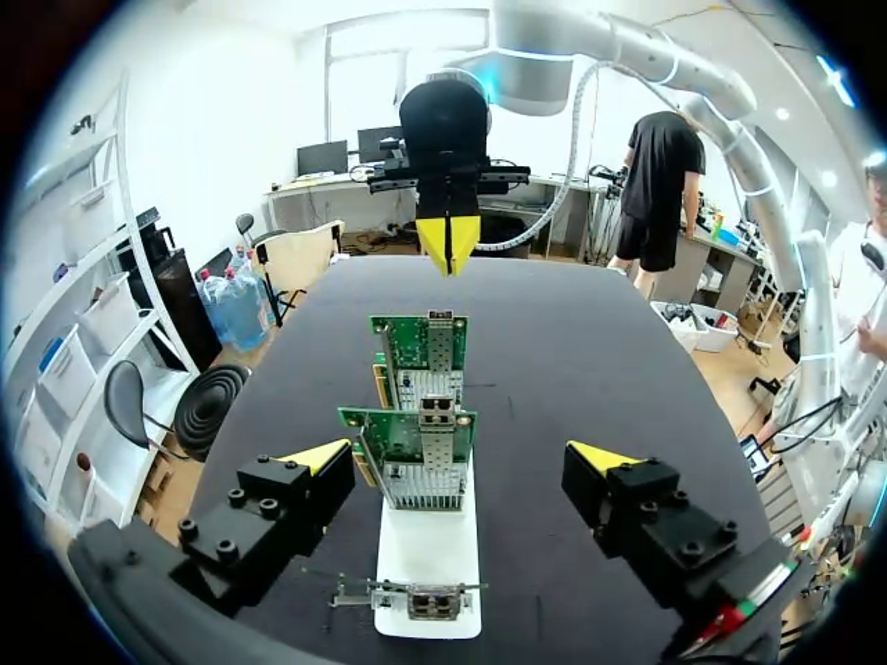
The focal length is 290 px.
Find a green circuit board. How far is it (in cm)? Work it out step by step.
Position in the image: (423, 342)
Endpoints: (388, 341), (466, 341)
Size in the image = 466 - 388 = 78 px
Physical size: about 5.3 cm
Depth = focal length * physical size / size in the image = 290 * 5.3 / 78 = 19.7 cm
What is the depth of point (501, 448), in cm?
27.5
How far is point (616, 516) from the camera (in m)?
0.07
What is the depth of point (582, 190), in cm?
209.7
